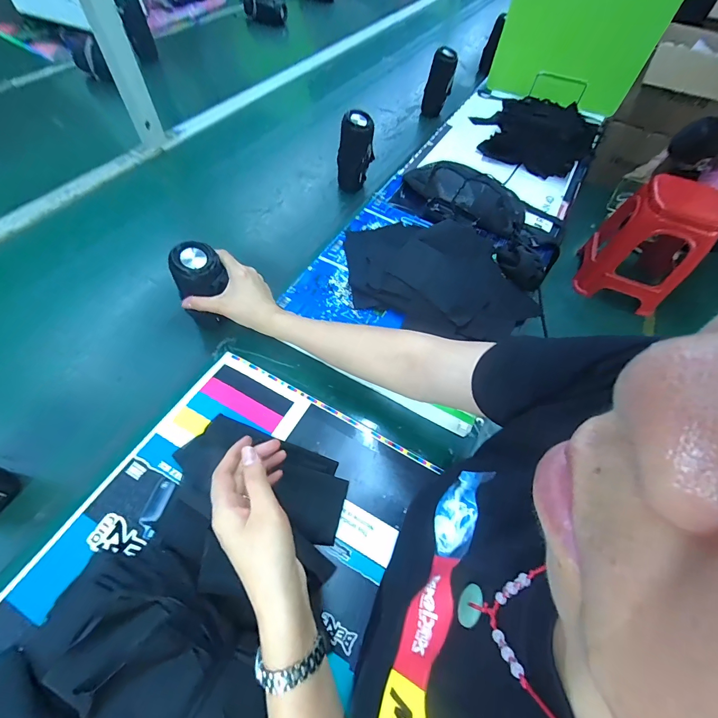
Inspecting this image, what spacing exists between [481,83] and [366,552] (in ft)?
4.13

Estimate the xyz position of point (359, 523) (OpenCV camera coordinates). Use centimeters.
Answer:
(0.1, 19.6, 41.8)

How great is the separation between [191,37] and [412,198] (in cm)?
115.2

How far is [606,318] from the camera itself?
147.1cm

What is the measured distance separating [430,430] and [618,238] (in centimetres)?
133.1

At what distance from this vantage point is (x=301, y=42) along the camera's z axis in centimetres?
131.7

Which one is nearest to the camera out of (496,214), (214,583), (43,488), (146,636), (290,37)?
(146,636)

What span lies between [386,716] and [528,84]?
133.9cm

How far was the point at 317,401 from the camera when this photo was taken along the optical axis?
49.9 cm

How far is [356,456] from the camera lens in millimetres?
460

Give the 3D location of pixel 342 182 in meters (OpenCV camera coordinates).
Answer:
(-0.035, -0.385, 0.762)

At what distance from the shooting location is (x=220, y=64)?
1.35 metres

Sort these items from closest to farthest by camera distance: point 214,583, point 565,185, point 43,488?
1. point 214,583
2. point 43,488
3. point 565,185

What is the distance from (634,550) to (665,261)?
211.3cm

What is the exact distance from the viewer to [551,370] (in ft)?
0.89

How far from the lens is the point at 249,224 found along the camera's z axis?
72.8 cm

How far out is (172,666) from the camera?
0.29 m

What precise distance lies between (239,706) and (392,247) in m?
0.61

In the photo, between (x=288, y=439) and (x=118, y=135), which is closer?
(x=288, y=439)

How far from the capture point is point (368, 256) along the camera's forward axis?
2.039ft

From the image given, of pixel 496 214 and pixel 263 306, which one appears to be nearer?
pixel 263 306

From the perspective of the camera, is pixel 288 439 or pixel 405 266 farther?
pixel 405 266

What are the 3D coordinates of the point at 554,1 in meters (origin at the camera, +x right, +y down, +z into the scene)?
(0.357, -0.652, 0.637)
